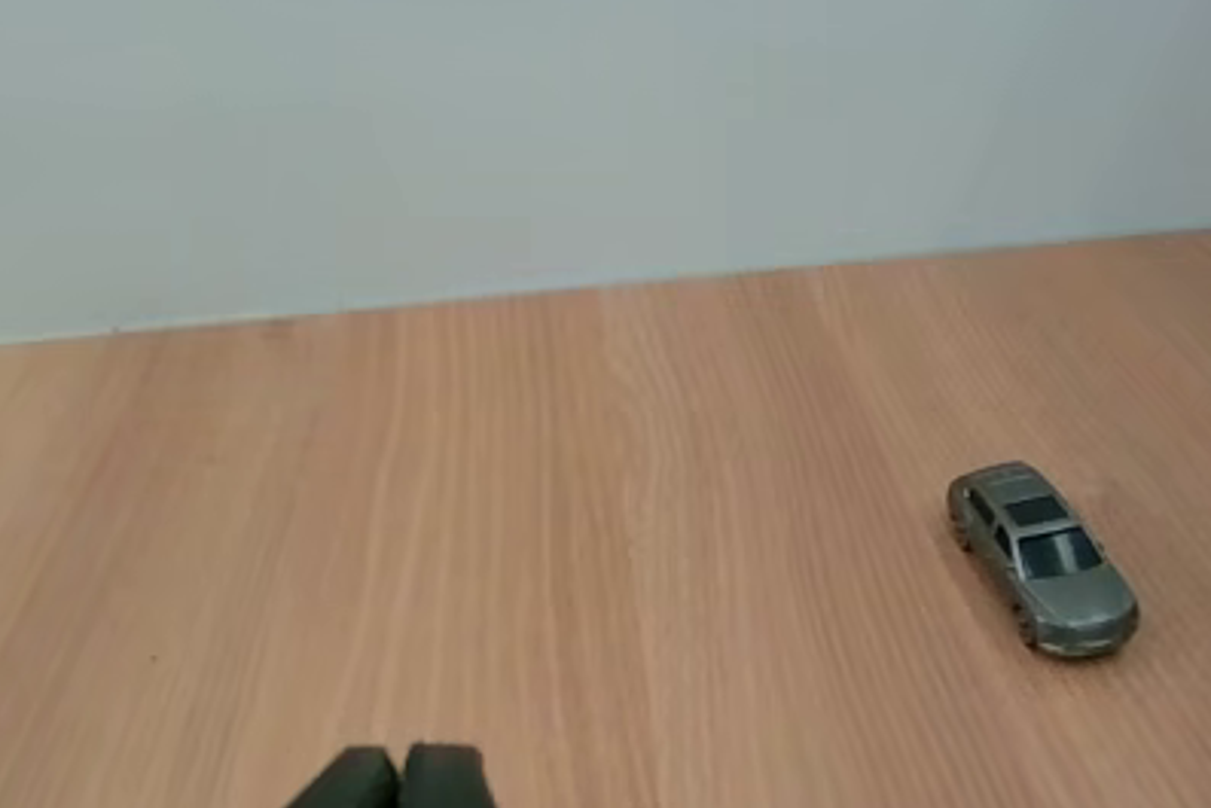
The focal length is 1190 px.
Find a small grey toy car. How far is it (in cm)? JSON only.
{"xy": [1075, 611], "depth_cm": 28.7}
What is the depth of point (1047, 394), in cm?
39.1
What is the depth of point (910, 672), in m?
0.29
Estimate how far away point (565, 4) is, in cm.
42.4
